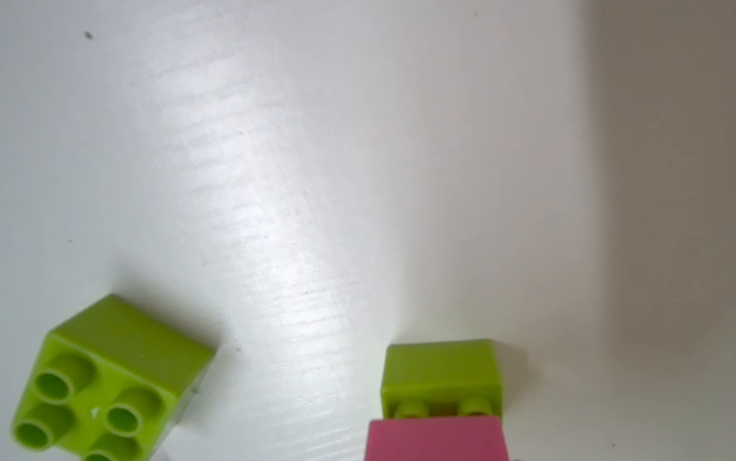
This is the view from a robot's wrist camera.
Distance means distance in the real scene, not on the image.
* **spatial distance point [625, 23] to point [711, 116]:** 1.3 in
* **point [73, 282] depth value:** 4.8 in
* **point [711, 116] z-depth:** 3.7 in
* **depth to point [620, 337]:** 4.4 in
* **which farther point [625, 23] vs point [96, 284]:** point [96, 284]
